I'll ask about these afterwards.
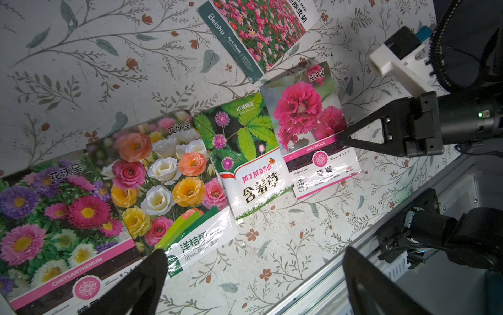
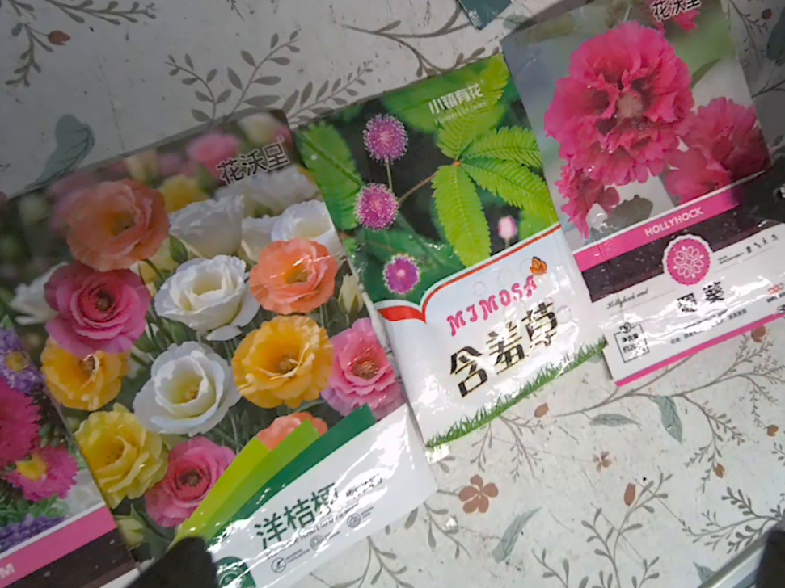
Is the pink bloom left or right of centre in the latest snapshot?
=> left
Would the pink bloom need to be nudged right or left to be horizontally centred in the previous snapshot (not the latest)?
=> right
